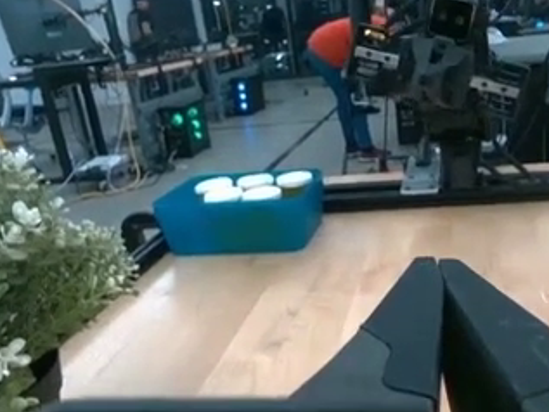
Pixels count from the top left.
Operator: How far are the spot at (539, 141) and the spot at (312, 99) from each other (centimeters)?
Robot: I get 356.4 centimeters.
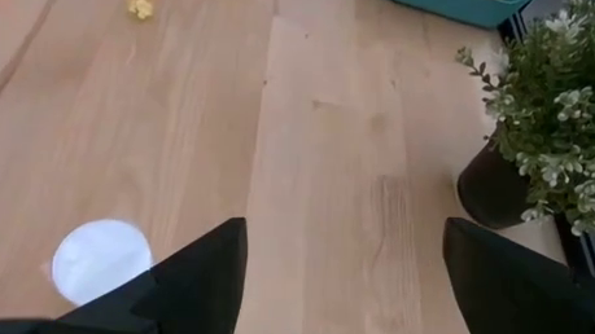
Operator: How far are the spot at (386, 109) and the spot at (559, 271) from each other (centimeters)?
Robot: I get 34.7 centimeters.
